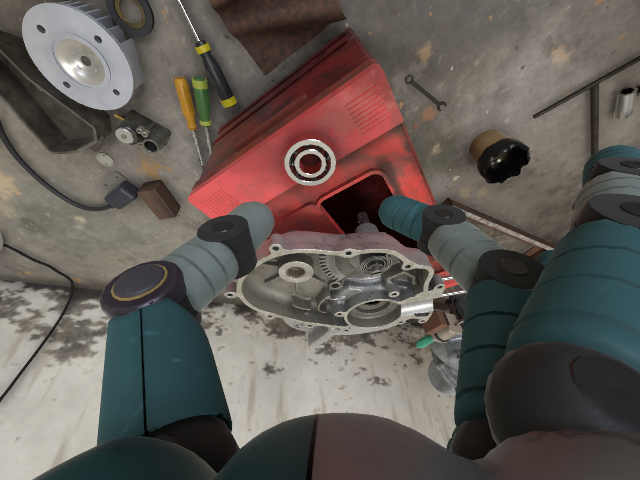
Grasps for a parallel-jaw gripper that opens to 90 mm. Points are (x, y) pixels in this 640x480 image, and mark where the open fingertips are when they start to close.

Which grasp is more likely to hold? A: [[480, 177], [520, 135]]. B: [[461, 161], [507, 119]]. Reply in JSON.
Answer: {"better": "A", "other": "slips"}

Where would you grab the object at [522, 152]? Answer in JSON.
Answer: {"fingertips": [[475, 174], [523, 137]]}

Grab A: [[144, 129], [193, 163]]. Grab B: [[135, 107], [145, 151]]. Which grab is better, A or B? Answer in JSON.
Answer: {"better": "B", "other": "finger_hits_object"}

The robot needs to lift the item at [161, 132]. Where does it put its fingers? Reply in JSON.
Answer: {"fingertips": [[116, 113], [168, 151]]}

